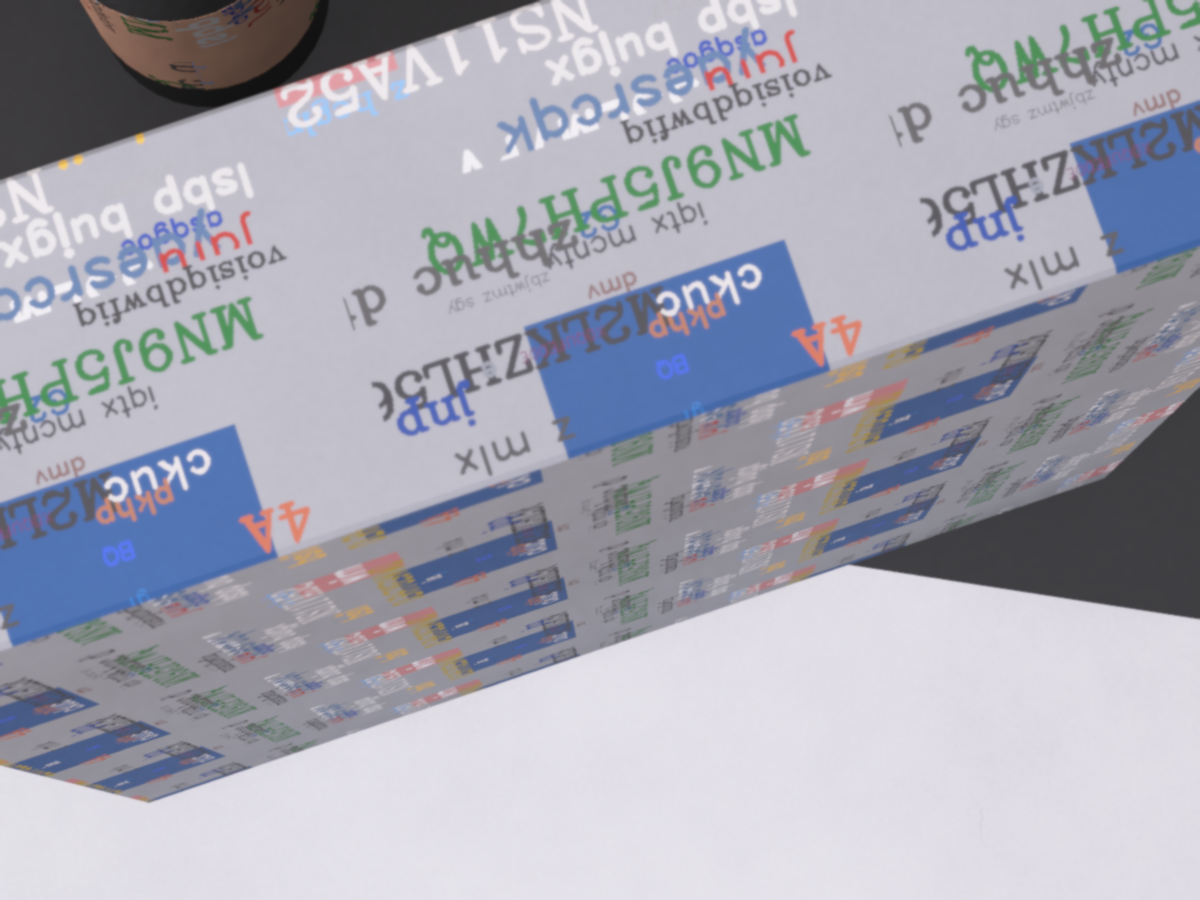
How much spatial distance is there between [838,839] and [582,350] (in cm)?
28.0

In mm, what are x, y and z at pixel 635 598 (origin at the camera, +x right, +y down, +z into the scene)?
(6, 27, 570)

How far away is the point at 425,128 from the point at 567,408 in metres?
0.039

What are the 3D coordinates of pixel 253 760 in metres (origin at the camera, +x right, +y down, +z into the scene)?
(-0.070, 0.063, 0.629)

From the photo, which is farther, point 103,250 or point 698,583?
point 698,583

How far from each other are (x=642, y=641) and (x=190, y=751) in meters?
0.116

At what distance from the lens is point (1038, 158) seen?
1.265ft

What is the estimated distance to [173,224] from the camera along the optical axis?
38.6 cm

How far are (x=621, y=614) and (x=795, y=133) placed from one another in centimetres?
21.7

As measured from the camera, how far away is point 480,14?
669 millimetres

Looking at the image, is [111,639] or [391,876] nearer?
[111,639]

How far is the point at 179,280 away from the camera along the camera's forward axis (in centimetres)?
38.5

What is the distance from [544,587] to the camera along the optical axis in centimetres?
50.5

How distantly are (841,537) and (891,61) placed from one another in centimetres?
21.1

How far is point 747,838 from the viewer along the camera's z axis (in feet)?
2.108

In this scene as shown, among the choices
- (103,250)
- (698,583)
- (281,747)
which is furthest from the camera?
(281,747)

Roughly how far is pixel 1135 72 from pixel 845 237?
1.64 inches

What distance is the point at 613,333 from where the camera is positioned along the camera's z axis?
1.257 feet

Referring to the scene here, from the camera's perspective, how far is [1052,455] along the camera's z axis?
57.1 centimetres

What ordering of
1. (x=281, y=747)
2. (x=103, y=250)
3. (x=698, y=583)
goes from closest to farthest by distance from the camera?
(x=103, y=250) → (x=698, y=583) → (x=281, y=747)

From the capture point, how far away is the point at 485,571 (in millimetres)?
460

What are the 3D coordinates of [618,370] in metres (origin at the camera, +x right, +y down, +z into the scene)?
(0.002, -0.010, 0.382)
